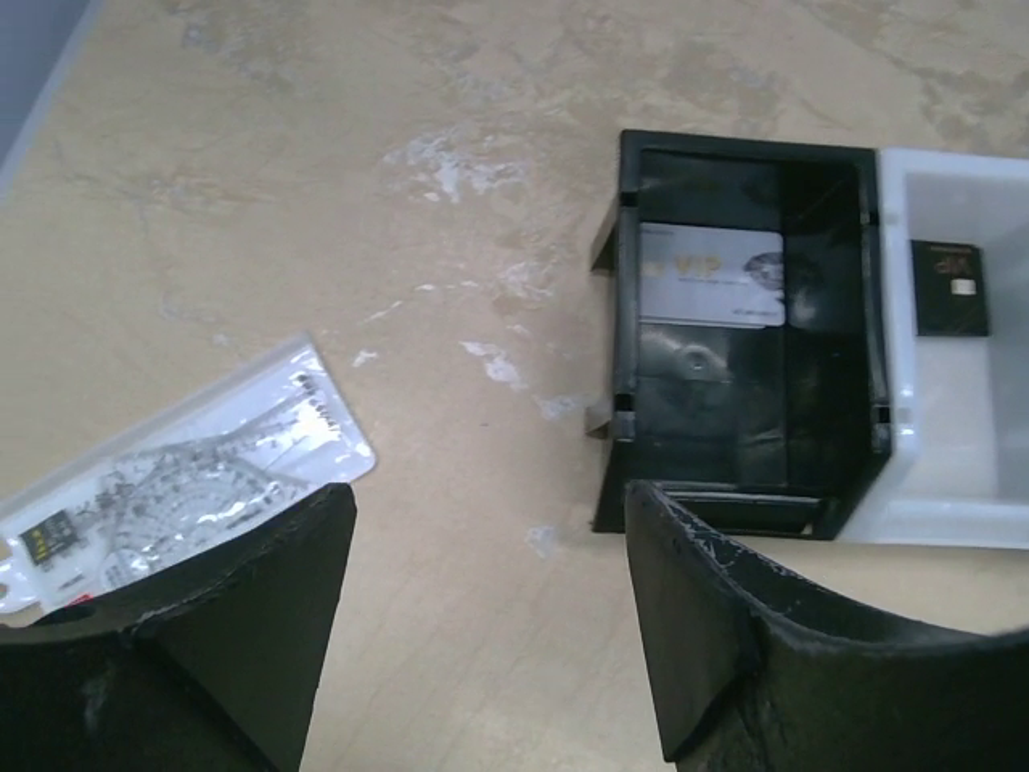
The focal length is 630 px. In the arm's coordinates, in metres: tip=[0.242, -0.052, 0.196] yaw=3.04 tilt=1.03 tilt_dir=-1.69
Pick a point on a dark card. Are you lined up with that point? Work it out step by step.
Dark card: pixel (949, 269)
Going straight down, the gripper lands at: (487, 506)
Error right in the picture: about 0.260 m
Error up in the picture: about 0.133 m
Picture right, in the arm's axes = (cos(yaw), sin(yaw)) = (cos(3.04), sin(3.04)) = (-0.995, 0.101)
Picture up, in the arm's axes = (-sin(yaw), cos(yaw)) = (-0.101, -0.995)
Move = error right * picture right + error up * picture up = 0.260 * (-0.995, 0.101) + 0.133 * (-0.101, -0.995) = (-0.272, -0.106) m
Goal = tip + move = (0.242, -0.052) + (-0.272, -0.106) = (-0.030, -0.158) m
Distance to move = sqrt((-0.272)^2 + (-0.106)^2) = 0.292 m
Lined up (within 0.02 m)? 0.292 >= 0.02, so no
